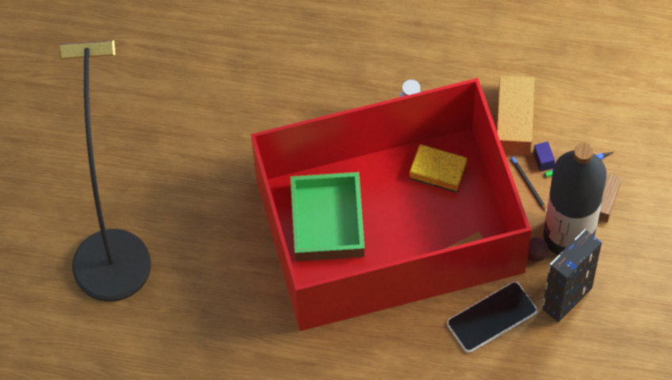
- Estimate the distance that separates the bottle at pixel (574,197) and the pencil at pixel (528,183). I need it in metres. Round it.
- 0.3 m
- If I'm looking through this camera, how far away is the block at pixel (544,156)?
a: 15.6 m
b: 3.7 m
c: 7.5 m
d: 32.1 m
- b
- How far is the spot at (648,313) located from the block at pixel (544,156)?
a: 0.3 m
b: 0.5 m
- a
- I'd like to know the distance between the box at pixel (571,275) and the spot at (563,73).
a: 0.5 m
b: 0.3 m
- a
- the camera and the box at pixel (571,275) more than 2 m apart?
a: No
b: Yes
- b
